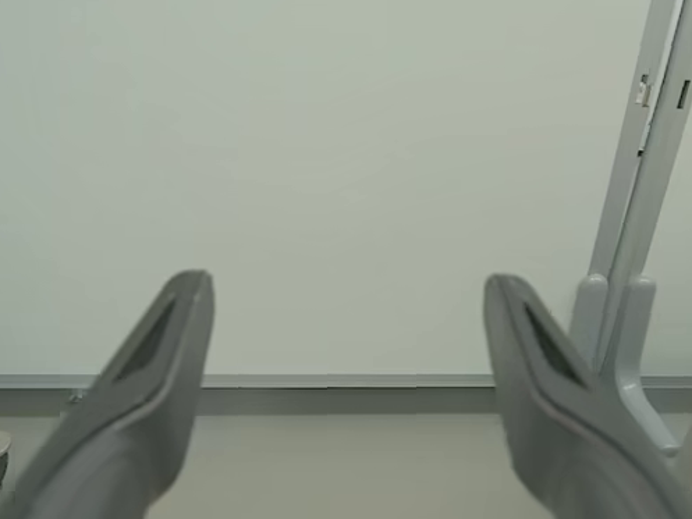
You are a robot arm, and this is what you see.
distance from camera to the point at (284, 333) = 877 millimetres.
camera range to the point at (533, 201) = 850 millimetres.
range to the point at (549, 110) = 805 millimetres.
